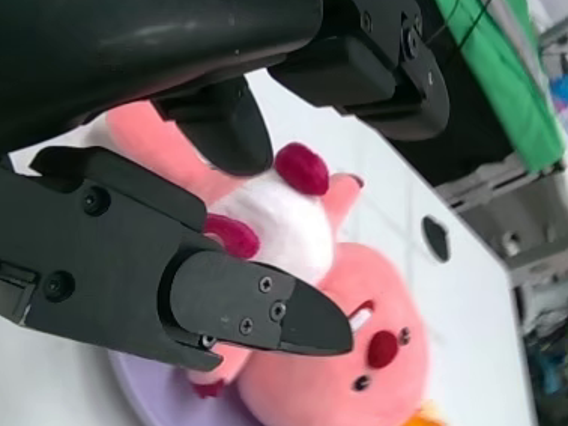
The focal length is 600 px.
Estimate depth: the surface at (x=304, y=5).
Roughly 9 centimeters from the viewpoint.

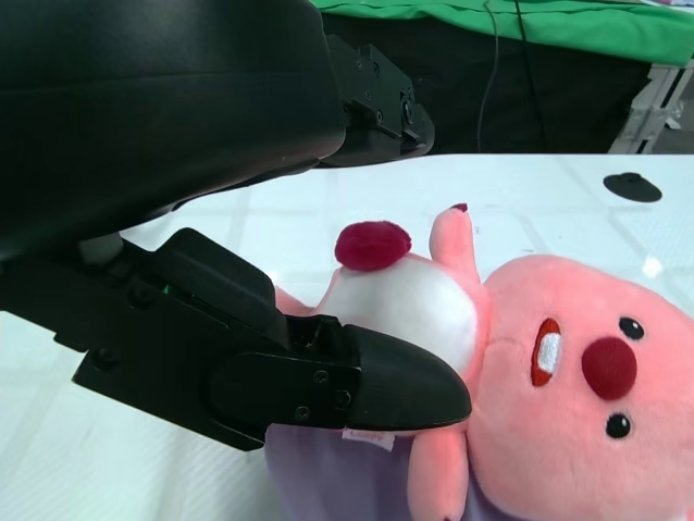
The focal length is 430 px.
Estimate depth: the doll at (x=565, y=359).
Roughly 17 centimeters from the viewpoint.

